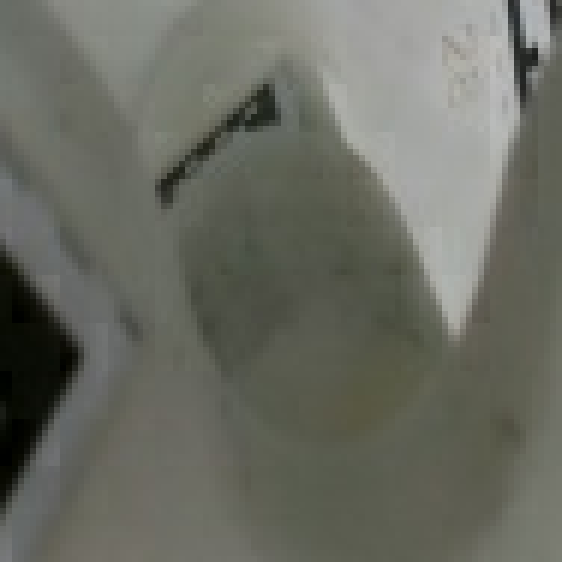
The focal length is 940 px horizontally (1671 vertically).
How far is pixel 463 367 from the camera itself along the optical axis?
6.7 centimetres

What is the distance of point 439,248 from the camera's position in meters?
0.180

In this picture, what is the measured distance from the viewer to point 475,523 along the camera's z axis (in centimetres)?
6.7

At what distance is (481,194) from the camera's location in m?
0.178

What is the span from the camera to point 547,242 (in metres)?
0.064

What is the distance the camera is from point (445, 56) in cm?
17.9

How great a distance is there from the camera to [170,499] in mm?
62

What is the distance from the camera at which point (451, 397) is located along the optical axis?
0.220ft

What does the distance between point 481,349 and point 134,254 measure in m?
0.024

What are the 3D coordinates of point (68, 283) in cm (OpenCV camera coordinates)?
(-1.4, 0.0, 6.0)

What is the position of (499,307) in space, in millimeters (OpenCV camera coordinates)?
(15, 1, 65)

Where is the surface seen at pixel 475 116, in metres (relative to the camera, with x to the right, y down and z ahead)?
(0.037, -0.017, 0.178)

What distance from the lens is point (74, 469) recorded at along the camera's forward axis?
0.062 meters
